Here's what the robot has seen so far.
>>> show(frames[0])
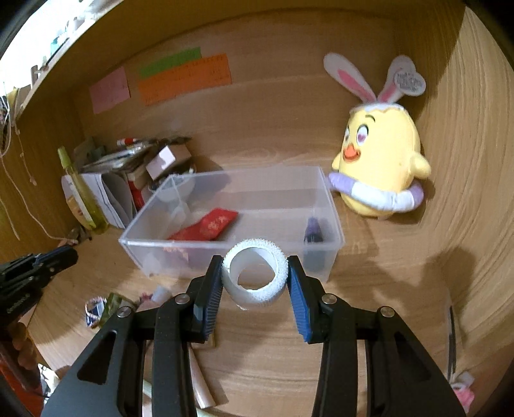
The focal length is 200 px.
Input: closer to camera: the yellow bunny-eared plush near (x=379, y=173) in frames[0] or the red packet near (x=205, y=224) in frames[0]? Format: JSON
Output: {"result": "yellow bunny-eared plush"}
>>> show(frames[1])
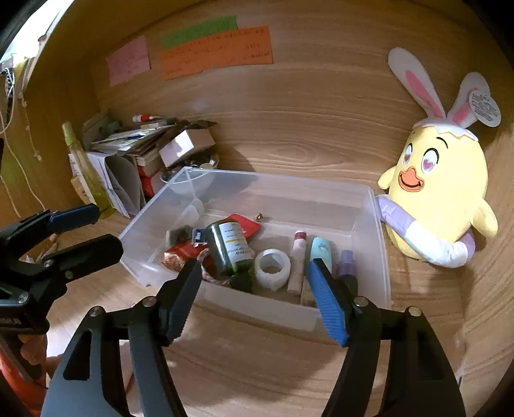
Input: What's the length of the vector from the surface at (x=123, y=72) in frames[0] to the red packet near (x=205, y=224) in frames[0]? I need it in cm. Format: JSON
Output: {"result_cm": 40.2}
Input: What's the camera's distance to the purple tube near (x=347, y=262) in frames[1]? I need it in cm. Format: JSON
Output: {"result_cm": 19.8}
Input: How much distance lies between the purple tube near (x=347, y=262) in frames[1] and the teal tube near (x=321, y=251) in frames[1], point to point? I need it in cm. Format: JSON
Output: {"result_cm": 3.4}
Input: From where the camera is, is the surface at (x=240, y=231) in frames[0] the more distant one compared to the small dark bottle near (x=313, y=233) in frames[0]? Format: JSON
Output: {"result": true}
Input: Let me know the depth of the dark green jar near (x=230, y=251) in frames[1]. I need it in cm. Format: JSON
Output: {"result_cm": 18.9}
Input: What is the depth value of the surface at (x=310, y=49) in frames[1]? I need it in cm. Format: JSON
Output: {"result_cm": 19.7}
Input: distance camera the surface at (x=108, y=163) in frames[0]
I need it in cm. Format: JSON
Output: {"result_cm": 30.7}
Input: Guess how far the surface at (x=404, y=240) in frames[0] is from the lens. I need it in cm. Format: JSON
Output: {"result_cm": 23.7}
